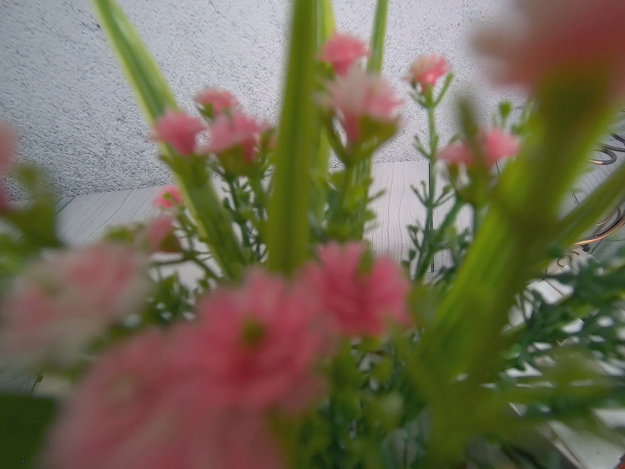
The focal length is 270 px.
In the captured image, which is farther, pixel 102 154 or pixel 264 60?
pixel 102 154

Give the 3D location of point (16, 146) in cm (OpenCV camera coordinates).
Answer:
(-28.2, -7.9, 29.9)

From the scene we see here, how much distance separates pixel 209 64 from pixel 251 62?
3.9cm

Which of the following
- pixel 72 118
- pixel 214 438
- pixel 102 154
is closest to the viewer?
pixel 214 438

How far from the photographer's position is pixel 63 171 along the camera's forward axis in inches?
12.60

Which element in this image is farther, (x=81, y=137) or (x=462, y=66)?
(x=462, y=66)

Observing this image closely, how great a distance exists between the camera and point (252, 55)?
280 millimetres

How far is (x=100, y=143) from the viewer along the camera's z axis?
0.306 m

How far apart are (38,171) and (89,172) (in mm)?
42

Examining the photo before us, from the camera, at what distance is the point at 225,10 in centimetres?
25.6

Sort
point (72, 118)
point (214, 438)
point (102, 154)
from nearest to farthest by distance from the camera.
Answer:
point (214, 438) < point (72, 118) < point (102, 154)

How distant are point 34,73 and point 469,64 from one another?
17.20 inches

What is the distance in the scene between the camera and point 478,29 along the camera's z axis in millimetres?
298

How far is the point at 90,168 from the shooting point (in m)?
0.320

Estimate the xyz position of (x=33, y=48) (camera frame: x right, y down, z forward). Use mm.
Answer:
(-224, -141, 253)

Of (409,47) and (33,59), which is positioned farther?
(409,47)

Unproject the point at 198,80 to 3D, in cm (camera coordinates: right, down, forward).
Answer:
(-10.7, -13.9, 28.1)

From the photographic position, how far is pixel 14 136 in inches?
11.53

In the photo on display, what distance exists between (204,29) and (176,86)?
0.182ft

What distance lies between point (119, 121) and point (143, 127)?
0.020m

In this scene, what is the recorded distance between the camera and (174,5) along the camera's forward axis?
0.809 feet

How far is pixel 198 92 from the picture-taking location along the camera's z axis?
287 mm

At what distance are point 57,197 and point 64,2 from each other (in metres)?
0.185
